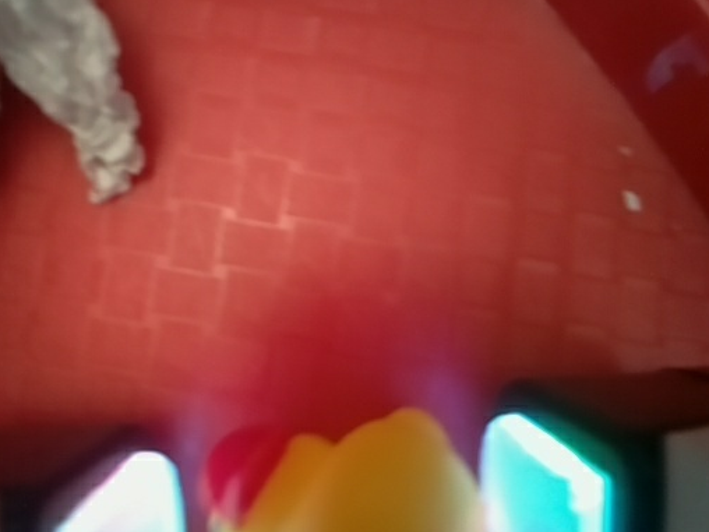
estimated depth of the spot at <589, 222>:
70 millimetres.
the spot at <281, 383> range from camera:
64 millimetres.
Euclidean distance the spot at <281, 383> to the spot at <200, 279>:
18 millimetres.
